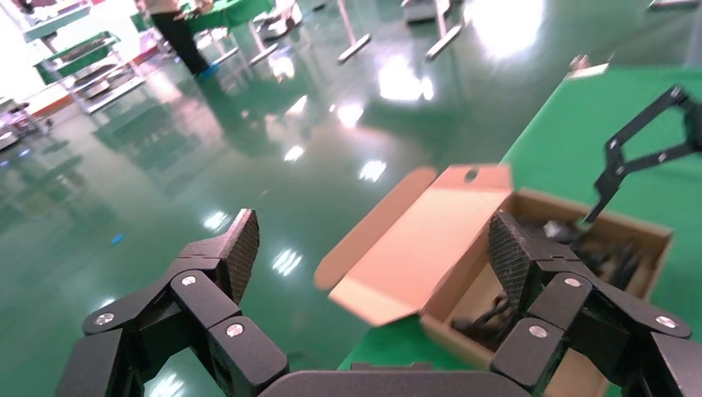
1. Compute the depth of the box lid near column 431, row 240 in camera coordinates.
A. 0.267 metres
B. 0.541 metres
B.
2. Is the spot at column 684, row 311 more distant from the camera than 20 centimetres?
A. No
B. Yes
B.
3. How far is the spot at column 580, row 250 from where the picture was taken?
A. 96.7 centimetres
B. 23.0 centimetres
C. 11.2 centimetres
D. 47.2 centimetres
D.
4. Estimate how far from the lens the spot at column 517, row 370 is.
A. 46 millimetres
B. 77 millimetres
B.
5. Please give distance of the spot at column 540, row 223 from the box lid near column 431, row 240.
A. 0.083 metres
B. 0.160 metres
B.
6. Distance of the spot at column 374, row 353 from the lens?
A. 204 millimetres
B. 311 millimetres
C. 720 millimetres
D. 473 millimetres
D.
